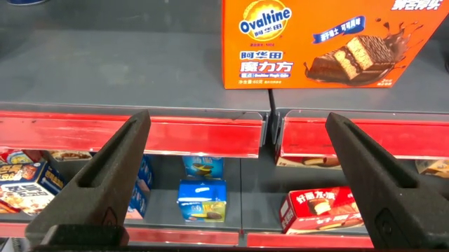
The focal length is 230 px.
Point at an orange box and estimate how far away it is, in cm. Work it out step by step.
Position in the image: (330, 42)
Edge pixels: (222, 44), (424, 44)
Size in the image = 424 - 222 = 202 px
Physical size ≈ 17.4 cm
Depth = focal length · physical size / size in the image = 230 · 17.4 / 202 = 19.8 cm
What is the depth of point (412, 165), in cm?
62.7
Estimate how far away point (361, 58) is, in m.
0.204
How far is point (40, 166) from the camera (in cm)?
46.3
